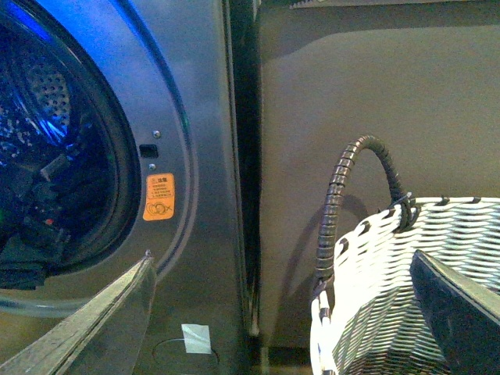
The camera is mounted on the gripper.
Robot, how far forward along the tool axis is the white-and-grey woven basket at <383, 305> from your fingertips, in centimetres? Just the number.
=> 17.3
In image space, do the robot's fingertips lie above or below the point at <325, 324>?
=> Above.
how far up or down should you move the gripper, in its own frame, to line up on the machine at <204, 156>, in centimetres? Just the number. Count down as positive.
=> 5.8
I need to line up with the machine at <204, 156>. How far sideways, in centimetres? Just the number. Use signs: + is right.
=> -5.5
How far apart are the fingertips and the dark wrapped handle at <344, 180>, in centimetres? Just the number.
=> 12.1
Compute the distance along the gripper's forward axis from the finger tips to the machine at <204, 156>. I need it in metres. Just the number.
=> 0.214
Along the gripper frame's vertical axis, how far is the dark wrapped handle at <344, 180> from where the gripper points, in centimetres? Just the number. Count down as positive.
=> 2.6
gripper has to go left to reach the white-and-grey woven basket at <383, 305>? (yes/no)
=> No.
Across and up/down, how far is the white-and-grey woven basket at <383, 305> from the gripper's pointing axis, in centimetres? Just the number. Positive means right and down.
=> [14.8, 23.0]
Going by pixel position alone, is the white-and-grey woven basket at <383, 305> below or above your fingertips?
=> Below.
